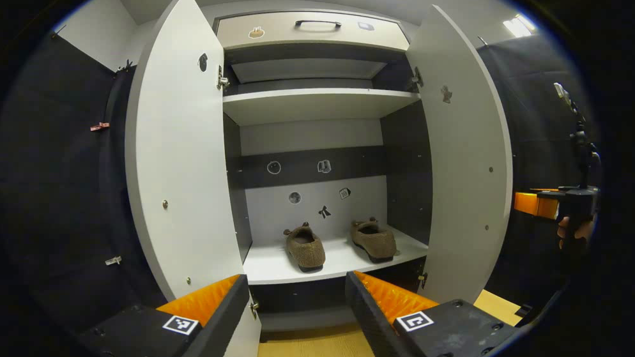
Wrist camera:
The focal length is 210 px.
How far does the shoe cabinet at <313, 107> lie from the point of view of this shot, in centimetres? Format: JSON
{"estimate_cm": 51.9}
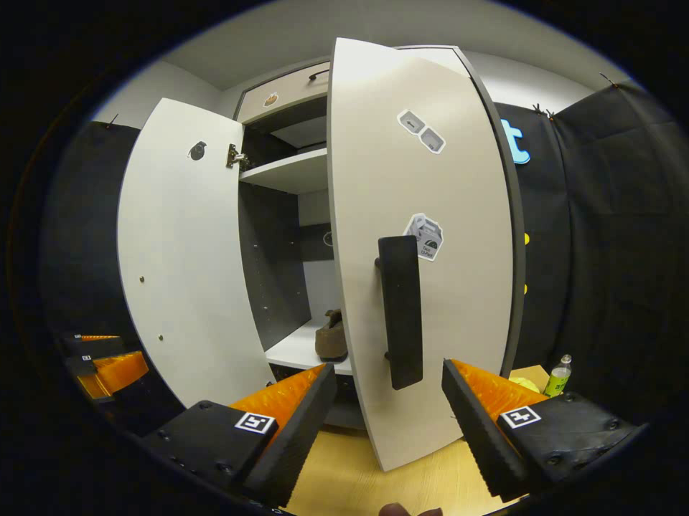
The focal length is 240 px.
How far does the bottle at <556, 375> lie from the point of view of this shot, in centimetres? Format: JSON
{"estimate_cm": 35.5}
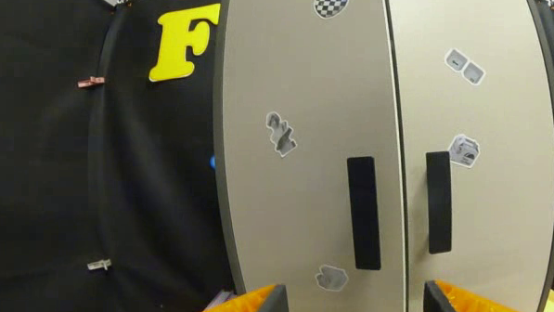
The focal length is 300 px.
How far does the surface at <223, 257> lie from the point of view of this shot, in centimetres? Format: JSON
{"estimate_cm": 103.4}
